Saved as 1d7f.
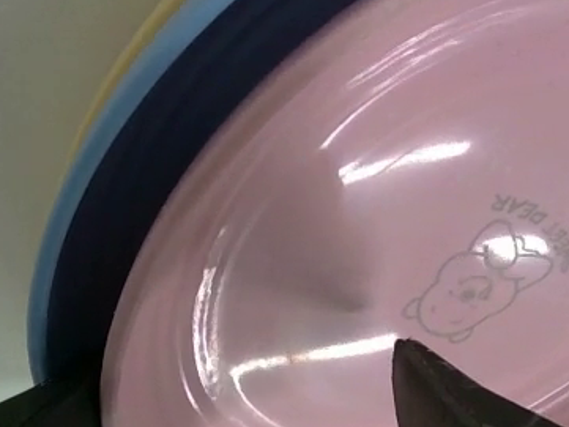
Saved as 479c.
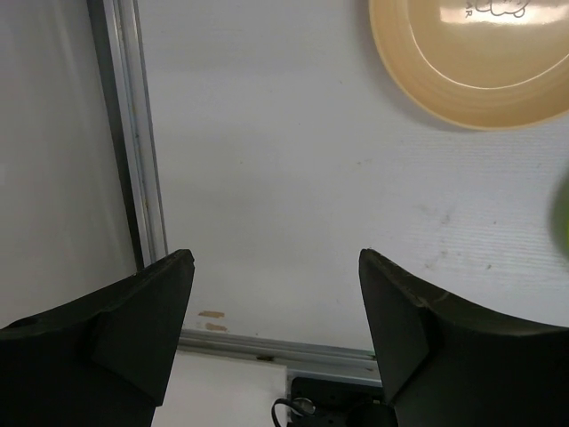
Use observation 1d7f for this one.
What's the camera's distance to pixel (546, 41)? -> From the lens, pixel (546, 41) is about 132mm away.
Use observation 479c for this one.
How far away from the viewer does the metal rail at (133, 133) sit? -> The distance from the camera to the metal rail at (133, 133) is 352mm.
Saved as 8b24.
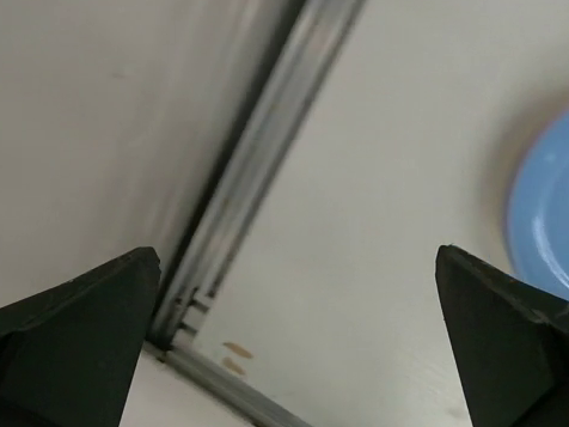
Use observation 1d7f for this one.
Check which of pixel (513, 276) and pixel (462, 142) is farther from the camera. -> In terms of distance to the camera, between pixel (513, 276) and pixel (462, 142) the larger belongs to pixel (513, 276).
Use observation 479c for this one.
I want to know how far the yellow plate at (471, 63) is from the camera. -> The camera depth at the yellow plate at (471, 63) is 265mm.
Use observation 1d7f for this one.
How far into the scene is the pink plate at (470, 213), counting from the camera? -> The pink plate at (470, 213) sits 155mm from the camera.
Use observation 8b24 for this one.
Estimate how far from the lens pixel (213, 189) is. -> In camera coordinates, pixel (213, 189) has a depth of 490mm.
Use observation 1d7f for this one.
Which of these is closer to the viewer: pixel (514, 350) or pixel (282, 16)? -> Looking at pixel (514, 350) and pixel (282, 16), the camera sits closer to pixel (282, 16).
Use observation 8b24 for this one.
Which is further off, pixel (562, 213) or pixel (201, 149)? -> Comparing pixel (562, 213) with pixel (201, 149), the object at greater depth is pixel (201, 149).
